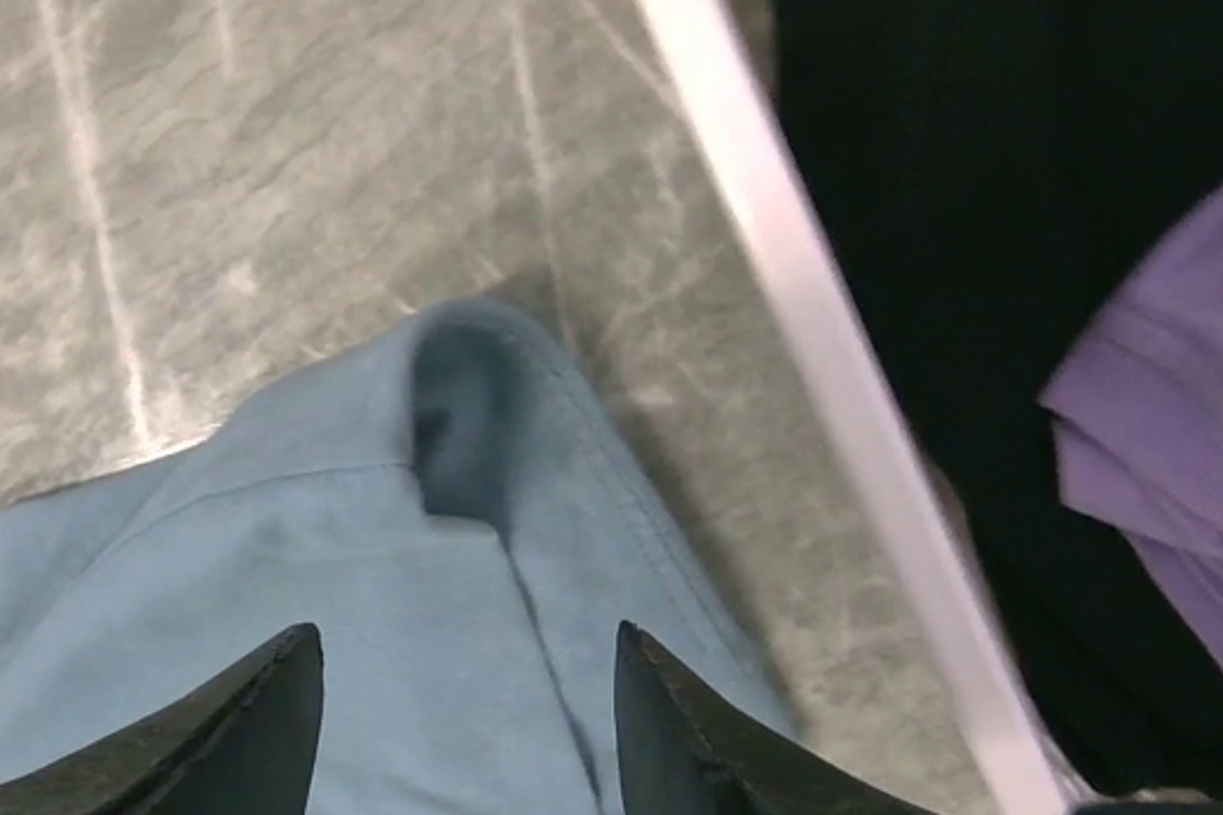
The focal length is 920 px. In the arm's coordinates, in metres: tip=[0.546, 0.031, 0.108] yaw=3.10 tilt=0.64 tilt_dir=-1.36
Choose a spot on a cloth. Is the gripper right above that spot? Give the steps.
Cloth: at (434, 497)
Going straight down, the gripper lands at: (544, 518)
Error right in the picture ≈ -0.028 m
Error up in the picture ≈ 0.006 m
Picture right, in the arm's axes = (cos(yaw), sin(yaw)) = (cos(3.10), sin(3.10)) = (-0.999, 0.042)
Picture up, in the arm's axes = (-sin(yaw), cos(yaw)) = (-0.042, -0.999)
Move = error right × picture right + error up × picture up = -0.028 × (-0.999, 0.042) + 0.006 × (-0.042, -0.999) = (0.028, -0.007) m
Target = tip + move = (0.546, 0.031) + (0.028, -0.007) = (0.574, 0.024) m
Distance to move = √(0.028² + (-0.007)²) = 0.029 m
Lined up (within 0.02 m)? 0.029 ≥ 0.02, so no
